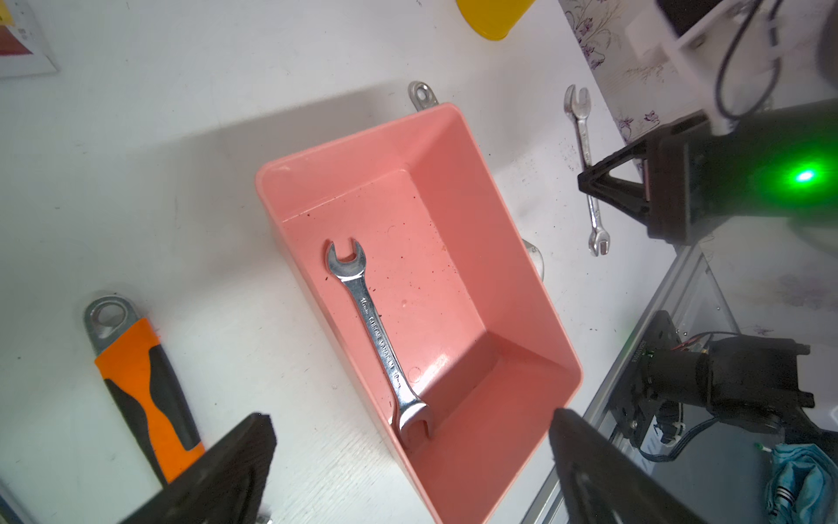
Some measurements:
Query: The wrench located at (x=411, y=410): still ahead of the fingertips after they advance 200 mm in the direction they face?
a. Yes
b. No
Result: b.
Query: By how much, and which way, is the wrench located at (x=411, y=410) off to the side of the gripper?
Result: 2 mm left
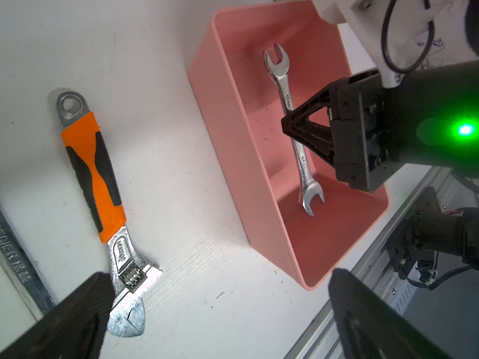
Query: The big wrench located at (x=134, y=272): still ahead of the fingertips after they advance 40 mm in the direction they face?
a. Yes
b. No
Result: a.
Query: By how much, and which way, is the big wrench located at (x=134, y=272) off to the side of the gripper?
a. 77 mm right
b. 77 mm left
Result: b.
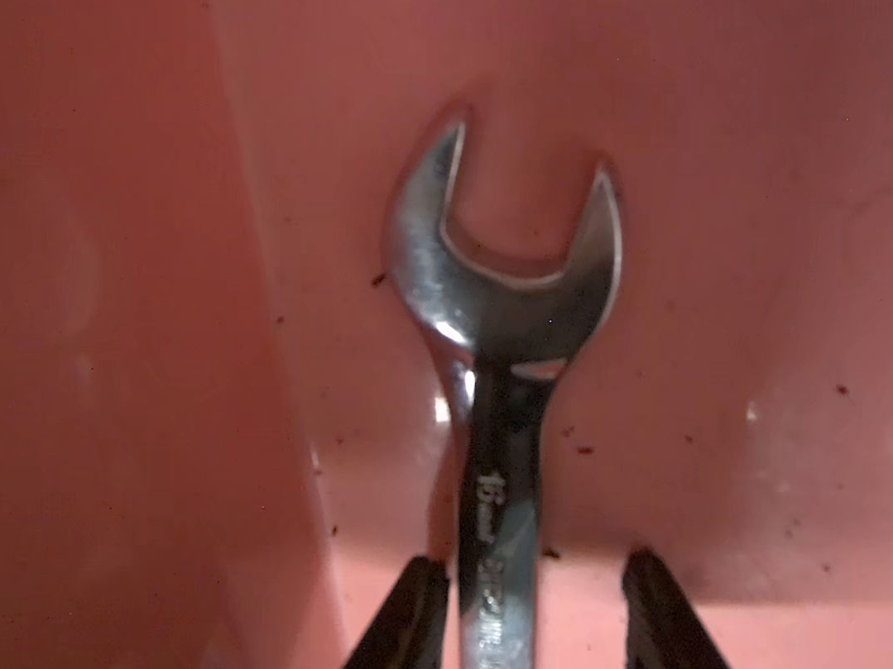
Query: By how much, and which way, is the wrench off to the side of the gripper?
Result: 3 mm left
